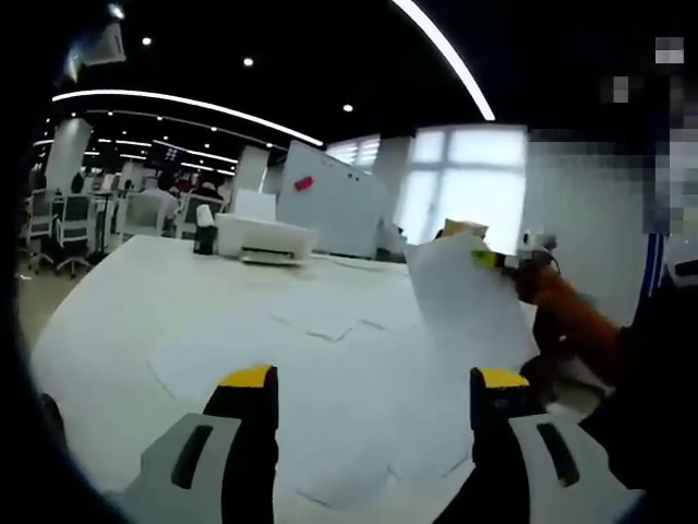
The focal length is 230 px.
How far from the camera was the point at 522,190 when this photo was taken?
2.038 metres

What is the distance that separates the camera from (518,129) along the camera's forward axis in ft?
6.588

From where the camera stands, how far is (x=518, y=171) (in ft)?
6.763

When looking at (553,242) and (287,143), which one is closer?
(553,242)

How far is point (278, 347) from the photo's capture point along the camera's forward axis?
0.295 metres

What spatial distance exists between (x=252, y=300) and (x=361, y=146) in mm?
4062

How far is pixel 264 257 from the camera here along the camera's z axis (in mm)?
810

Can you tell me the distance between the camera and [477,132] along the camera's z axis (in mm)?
2406

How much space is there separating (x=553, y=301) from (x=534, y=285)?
0.057 metres

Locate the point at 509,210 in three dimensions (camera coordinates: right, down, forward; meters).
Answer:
(1.549, -0.574, 2.149)

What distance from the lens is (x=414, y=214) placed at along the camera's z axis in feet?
9.842

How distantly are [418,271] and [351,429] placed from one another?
1.021 feet

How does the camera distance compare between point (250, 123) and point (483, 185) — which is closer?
point (483, 185)

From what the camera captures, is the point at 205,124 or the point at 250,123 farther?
the point at 250,123

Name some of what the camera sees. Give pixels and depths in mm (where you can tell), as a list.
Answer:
- printer (262, 237): 809 mm
- white tabletop (131, 295)

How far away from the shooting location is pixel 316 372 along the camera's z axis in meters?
0.265

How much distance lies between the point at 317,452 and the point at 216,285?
1.460 feet

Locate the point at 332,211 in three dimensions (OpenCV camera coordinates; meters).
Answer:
(-0.236, -0.326, 1.435)
